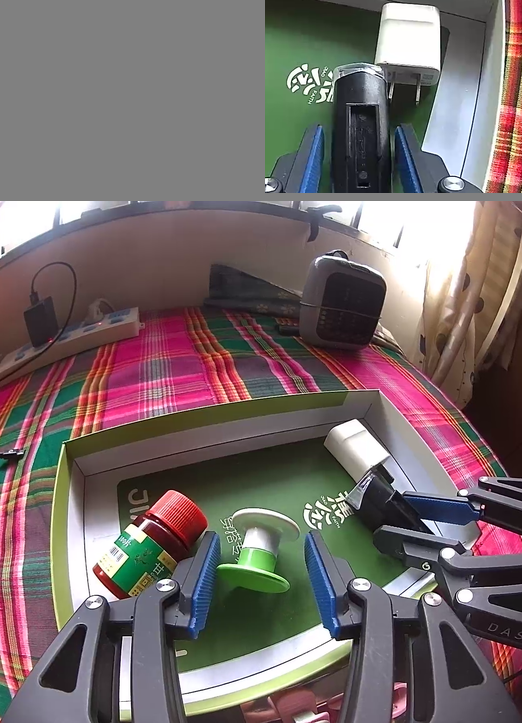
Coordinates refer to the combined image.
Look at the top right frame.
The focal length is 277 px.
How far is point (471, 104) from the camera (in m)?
0.136
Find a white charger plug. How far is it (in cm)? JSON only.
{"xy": [408, 40], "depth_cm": 13.6}
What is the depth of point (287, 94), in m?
0.150
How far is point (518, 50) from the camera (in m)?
0.151
